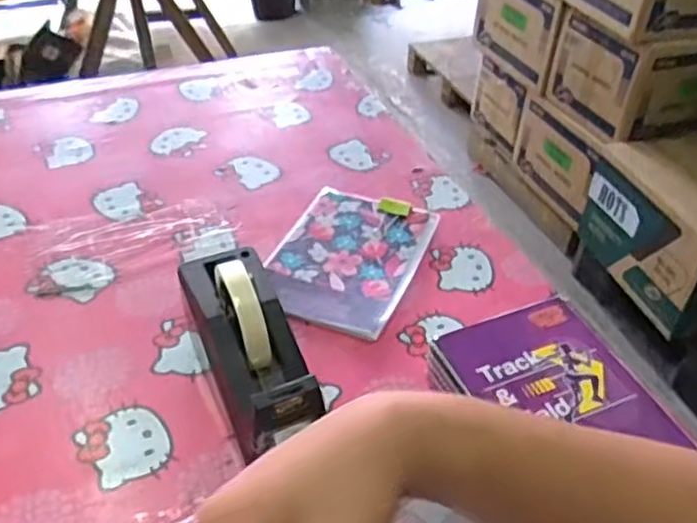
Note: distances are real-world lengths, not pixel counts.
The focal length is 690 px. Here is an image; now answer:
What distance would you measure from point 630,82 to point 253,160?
3.873ft

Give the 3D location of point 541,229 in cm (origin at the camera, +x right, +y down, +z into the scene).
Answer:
(61.7, -10.2, 218.9)

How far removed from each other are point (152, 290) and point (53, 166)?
310 mm

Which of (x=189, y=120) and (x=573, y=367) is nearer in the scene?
(x=573, y=367)

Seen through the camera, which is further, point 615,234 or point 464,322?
point 615,234

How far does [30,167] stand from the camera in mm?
952

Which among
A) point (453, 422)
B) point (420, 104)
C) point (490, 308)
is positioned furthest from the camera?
point (420, 104)

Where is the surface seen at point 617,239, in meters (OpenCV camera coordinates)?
(0.716, -0.059, 1.812)

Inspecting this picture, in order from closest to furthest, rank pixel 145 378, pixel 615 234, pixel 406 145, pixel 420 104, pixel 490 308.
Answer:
pixel 145 378 < pixel 490 308 < pixel 406 145 < pixel 615 234 < pixel 420 104

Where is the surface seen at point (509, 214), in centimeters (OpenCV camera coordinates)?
(55.1, -16.1, 234.8)

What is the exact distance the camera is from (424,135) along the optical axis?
8.764 ft

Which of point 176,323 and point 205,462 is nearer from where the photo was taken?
point 205,462

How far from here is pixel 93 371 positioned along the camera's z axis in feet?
2.24

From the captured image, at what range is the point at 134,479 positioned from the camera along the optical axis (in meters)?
0.59

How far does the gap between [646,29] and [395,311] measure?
129.8 cm

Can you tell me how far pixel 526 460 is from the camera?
0.29 m

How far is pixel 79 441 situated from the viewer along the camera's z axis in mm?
621

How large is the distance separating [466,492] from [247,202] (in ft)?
2.18

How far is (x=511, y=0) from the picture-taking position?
6.862 ft

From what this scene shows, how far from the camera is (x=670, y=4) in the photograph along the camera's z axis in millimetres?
1623

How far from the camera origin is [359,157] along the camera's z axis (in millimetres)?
983

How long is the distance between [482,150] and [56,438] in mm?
2071

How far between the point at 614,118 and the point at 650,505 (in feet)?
5.43
